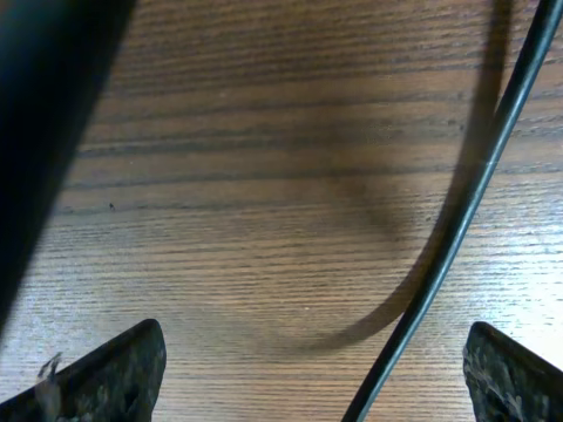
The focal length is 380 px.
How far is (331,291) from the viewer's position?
0.127 m

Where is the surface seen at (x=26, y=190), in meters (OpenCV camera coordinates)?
(-0.089, -0.007, 0.141)

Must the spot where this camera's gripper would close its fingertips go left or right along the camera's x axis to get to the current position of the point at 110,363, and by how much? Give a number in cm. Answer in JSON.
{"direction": "left", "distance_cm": 4.0}

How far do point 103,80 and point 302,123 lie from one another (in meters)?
0.064

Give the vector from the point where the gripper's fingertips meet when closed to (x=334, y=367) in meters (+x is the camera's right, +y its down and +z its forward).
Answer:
(0.012, 0.022, 0.042)

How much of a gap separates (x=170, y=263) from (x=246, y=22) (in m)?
0.083

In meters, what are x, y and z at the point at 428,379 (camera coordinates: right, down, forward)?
(0.052, 0.059, 0.129)

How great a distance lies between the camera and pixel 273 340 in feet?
0.454

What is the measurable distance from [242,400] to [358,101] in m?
0.120

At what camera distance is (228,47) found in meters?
0.111

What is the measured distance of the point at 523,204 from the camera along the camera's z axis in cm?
10.5

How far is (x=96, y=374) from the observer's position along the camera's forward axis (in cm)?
7.1

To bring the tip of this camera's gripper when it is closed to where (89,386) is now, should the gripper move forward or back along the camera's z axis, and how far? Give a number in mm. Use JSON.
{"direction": "back", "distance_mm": 25}

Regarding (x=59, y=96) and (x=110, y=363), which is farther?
(x=59, y=96)

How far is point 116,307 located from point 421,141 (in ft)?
0.408

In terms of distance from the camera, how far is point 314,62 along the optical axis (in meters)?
0.107

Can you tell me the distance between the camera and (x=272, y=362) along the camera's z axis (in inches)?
5.56

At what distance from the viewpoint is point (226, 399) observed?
15.2 cm

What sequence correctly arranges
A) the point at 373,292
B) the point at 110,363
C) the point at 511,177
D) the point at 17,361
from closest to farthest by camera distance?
the point at 110,363 → the point at 511,177 → the point at 373,292 → the point at 17,361

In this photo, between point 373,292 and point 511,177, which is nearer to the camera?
point 511,177

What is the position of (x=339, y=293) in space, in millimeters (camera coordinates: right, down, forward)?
(20, 28, 127)

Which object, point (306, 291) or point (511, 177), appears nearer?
point (511, 177)

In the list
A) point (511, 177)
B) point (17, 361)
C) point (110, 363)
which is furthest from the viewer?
point (17, 361)

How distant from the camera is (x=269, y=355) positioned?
14.1 centimetres

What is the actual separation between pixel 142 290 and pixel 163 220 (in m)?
0.030

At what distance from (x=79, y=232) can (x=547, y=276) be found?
157 millimetres

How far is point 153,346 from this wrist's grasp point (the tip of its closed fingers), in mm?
38
